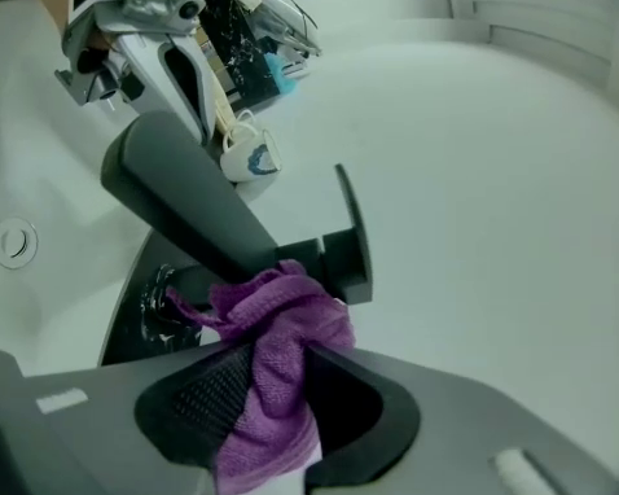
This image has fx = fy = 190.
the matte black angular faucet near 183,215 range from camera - 5.9 cm
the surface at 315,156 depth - 34.0 cm
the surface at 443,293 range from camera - 15.4 cm
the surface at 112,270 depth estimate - 12.6 cm
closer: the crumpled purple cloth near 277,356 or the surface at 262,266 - the crumpled purple cloth near 277,356
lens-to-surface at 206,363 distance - 6.0 cm
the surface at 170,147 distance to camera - 5.3 cm
